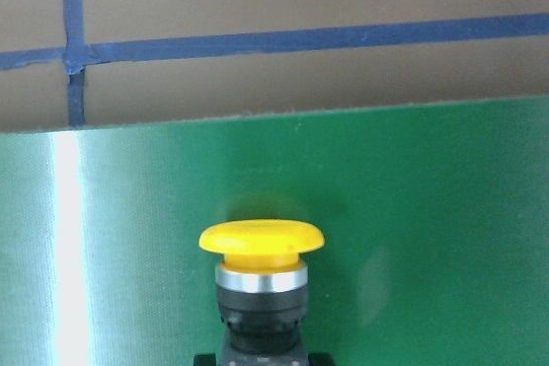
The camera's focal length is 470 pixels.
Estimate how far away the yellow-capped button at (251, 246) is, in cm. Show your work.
True size ~ 3.8 cm
Opposite edges: (201, 246), (320, 246)
Apparent size = 320 - 201 = 119 px
Distance from the camera = focal length * true size / apparent size = 470 * 3.8 / 119 = 15.0 cm
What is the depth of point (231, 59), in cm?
23.5
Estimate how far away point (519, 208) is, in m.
0.16
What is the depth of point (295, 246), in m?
0.14
